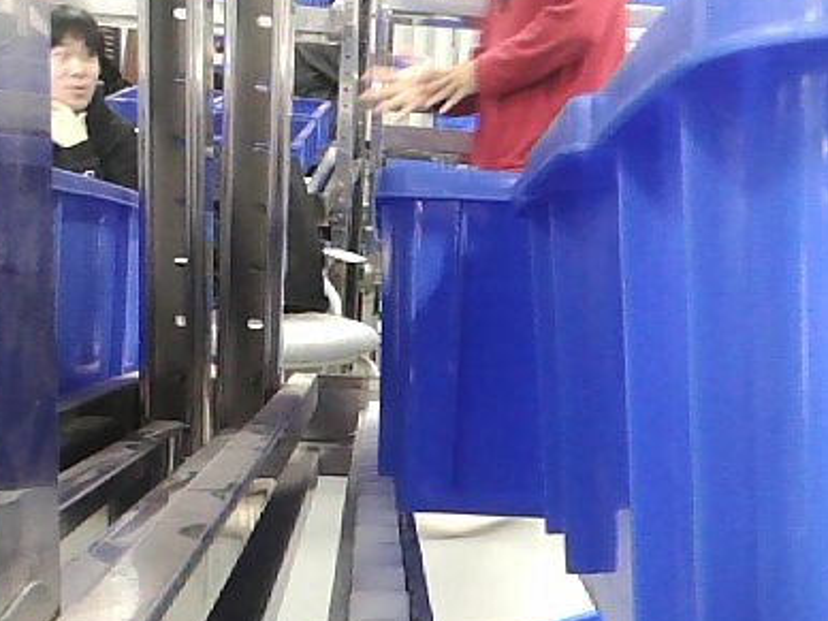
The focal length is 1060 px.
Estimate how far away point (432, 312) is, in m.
0.512
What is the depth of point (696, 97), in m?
0.187
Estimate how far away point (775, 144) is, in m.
0.169
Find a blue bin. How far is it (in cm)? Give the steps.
Pixel: (457, 355)
Edges: (458, 166), (461, 510)
Apparent size = sqrt((461 - 458)^2 + (510 - 166)^2) = 344 px
Real size ≈ 17.0 cm
Depth = focal length * real size / apparent size = 1060 * 17.0 / 344 = 52.4 cm
